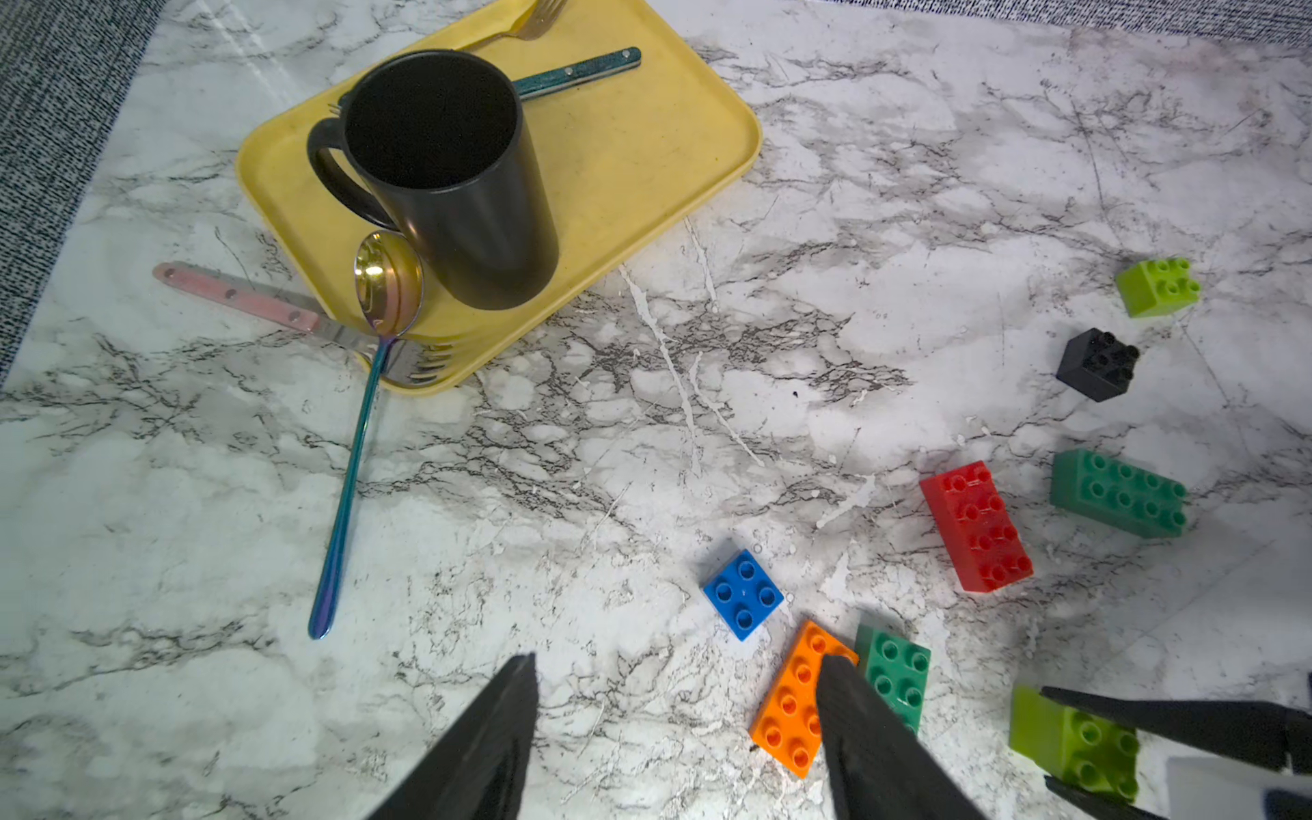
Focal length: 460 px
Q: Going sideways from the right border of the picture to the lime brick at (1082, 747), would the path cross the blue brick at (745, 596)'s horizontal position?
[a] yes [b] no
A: b
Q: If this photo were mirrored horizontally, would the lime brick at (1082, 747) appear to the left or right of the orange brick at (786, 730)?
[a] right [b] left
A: b
